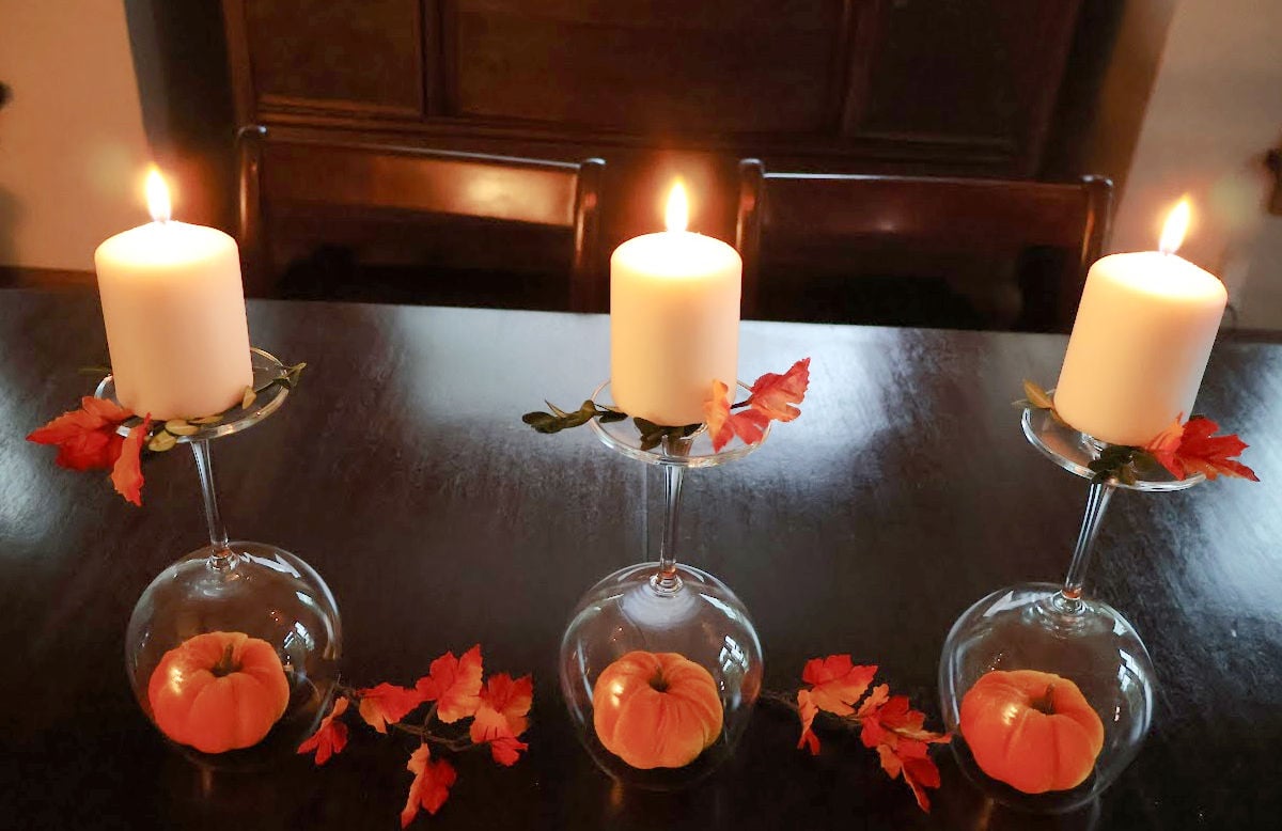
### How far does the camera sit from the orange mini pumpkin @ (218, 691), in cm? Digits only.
86.4

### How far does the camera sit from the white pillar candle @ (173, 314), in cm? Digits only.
80.6

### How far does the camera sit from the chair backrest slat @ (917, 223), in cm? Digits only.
159.7

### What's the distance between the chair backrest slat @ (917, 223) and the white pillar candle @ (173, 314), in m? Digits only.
0.962

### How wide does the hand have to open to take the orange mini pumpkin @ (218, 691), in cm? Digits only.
7.8

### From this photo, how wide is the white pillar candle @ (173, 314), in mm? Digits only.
72

